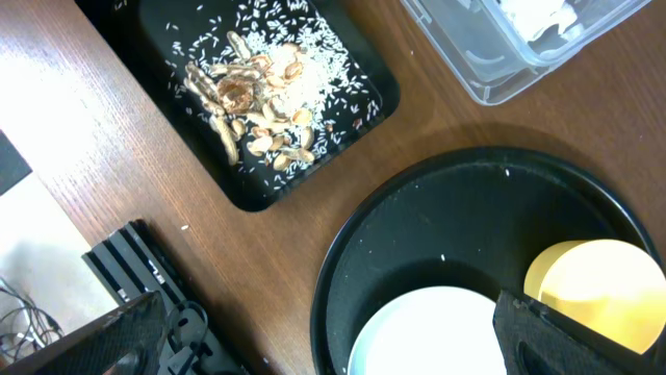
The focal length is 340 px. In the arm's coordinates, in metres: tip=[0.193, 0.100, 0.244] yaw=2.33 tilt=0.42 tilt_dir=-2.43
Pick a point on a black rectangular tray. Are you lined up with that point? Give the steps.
Black rectangular tray: pixel (135, 22)
Going straight down, the gripper lands at: (327, 212)
Error right in the image ≈ -0.195 m
Error up in the image ≈ 0.192 m
Image right, in the arm's axes = (cos(yaw), sin(yaw)) = (cos(2.33), sin(2.33)) = (-0.688, 0.725)
Image up, in the arm's axes = (-sin(yaw), cos(yaw)) = (-0.725, -0.688)
Move = error right × image right + error up × image up = -0.195 × (-0.688, 0.725) + 0.192 × (-0.725, -0.688) = (-0.005, -0.273) m
Target = tip + move = (0.193, 0.100) + (-0.005, -0.273) = (0.188, -0.173) m
Distance to move = √((-0.005)² + (-0.273)²) = 0.273 m
Lined up (within 0.02 m)? 0.273 ≥ 0.02, so no
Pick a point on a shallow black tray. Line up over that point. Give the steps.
Shallow black tray: pixel (482, 204)
Going straight down, the gripper lands at: (327, 212)
Error right in the image ≈ 0.162 m
Error up in the image ≈ 0.010 m
Image right, in the arm's axes = (cos(yaw), sin(yaw)) = (cos(2.33), sin(2.33)) = (-0.688, 0.725)
Image up, in the arm's axes = (-sin(yaw), cos(yaw)) = (-0.725, -0.688)
Move = error right × image right + error up × image up = 0.162 × (-0.688, 0.725) + 0.010 × (-0.725, -0.688) = (-0.119, 0.111) m
Target = tip + move = (0.193, 0.100) + (-0.119, 0.111) = (0.074, 0.211) m
Distance to move = √((-0.119)² + 0.111²) = 0.163 m
Lined up to begin with (within 0.02 m)? 0.163 ≥ 0.02, so no
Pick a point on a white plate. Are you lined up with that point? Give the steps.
White plate: pixel (427, 336)
Going straight down, the gripper lands at: (327, 212)
Error right in the image ≈ 0.107 m
Error up in the image ≈ -0.132 m
Image right, in the arm's axes = (cos(yaw), sin(yaw)) = (cos(2.33), sin(2.33)) = (-0.688, 0.725)
Image up, in the arm's axes = (-sin(yaw), cos(yaw)) = (-0.725, -0.688)
Move = error right × image right + error up × image up = 0.107 × (-0.688, 0.725) + (-0.132) × (-0.725, -0.688) = (0.022, 0.168) m
Target = tip + move = (0.193, 0.100) + (0.022, 0.168) = (0.215, 0.268) m
Distance to move = √(0.022² + 0.168²) = 0.169 m
Lined up (within 0.02 m)? 0.169 ≥ 0.02, so no
